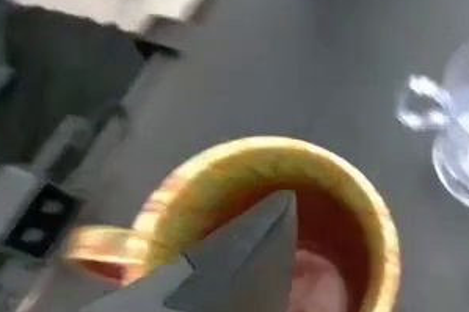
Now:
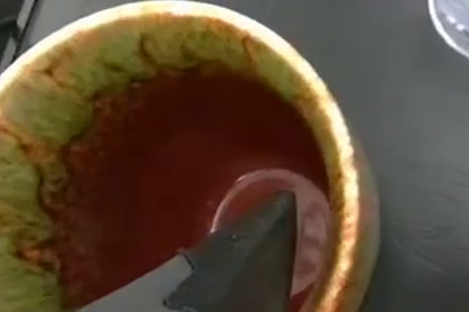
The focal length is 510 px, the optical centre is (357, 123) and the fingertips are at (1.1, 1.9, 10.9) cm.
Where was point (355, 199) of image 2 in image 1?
[393, 276]
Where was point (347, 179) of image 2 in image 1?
[388, 263]
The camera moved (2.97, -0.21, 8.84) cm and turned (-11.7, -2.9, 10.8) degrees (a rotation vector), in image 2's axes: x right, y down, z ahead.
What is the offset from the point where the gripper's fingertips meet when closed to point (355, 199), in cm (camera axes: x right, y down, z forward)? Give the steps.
Match in image 1: (393, 276)
Lens distortion: small
With the camera's turn undone = (393, 276) rotated by (11.7, 2.9, -10.8) degrees = (435, 157)
Parallax in x = 435 - 355 = 80 px
Pixels from centre = 435 - 357 = 78 px
Depth = (focal length * move right - pixels from centre * move ahead) / parallax = (510 * 2.97 - 78 * 8.84) / 80 = (1514.7 - 689.52) / 80 = 825.18 / 80 = 10.3 cm
Right of the camera = (x - centre x) * depth / focal length = (355 - 357) * 10.3 / 510 = 0.0 cm
Down from the camera = (y - centre y) * depth / focal length = (199 - 123) * 10.3 / 510 = 1.5 cm
Offset = (right, down, depth) - fingertips = (0.0, 1.5, 10.3) - (1.1, 1.9, 10.9) = (-1.1, -0.4, -0.6) cm
Between the fingers? yes
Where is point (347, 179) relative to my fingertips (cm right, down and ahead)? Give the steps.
Match in image 1: (388, 263)
Lens distortion: small
With the camera's turn undone = (388, 263) rotated by (11.7, 2.9, -10.8) degrees = (428, 146)
Parallax in x = 428 - 347 = 81 px
Pixels from centre = 428 - 357 = 71 px
Depth = (focal length * move right - pixels from centre * move ahead) / parallax = (510 * 2.97 - 71 * 8.84) / 81 = (1514.7 - 627.64) / 81 = 887.06 / 81 = 11.0 cm
Right of the camera = (x - centre x) * depth / focal length = (347 - 357) * 11.0 / 510 = -0.2 cm
Down from the camera = (y - centre y) * depth / focal length = (179 - 123) * 11.0 / 510 = 1.2 cm
Offset = (right, down, depth) - fingertips = (-0.2, 1.2, 11.0) - (1.1, 1.9, 10.9) = (-1.3, -0.7, 0.1) cm
Between the fingers? yes
